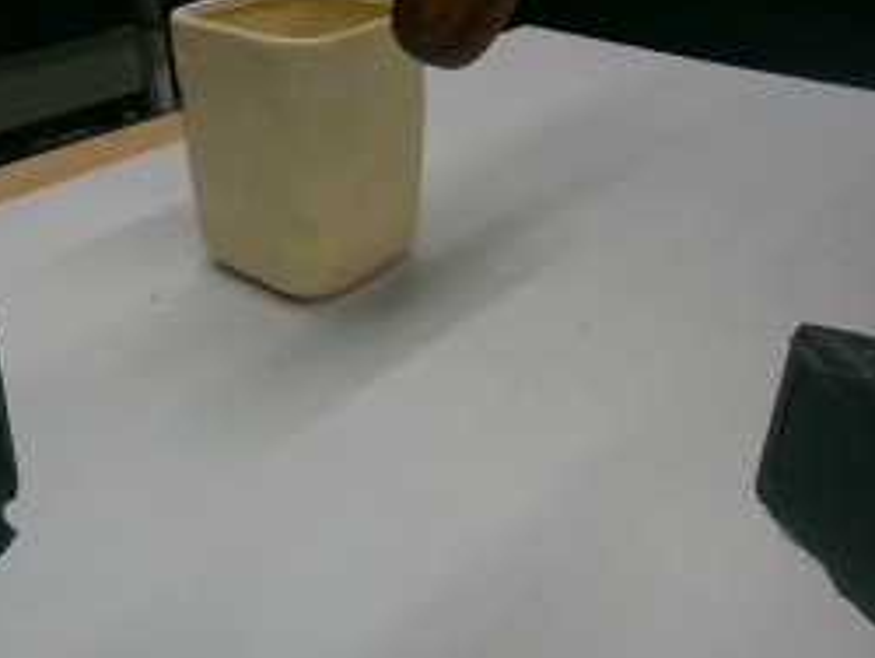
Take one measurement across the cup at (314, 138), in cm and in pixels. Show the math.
Real size ≈ 9.6 cm
Edge pixels: (191, 156), (420, 124)
Apparent size = √((420 − 191)² + (156 − 124)²) = 231 px
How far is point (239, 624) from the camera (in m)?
0.21
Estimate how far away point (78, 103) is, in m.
1.75
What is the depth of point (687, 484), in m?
0.25
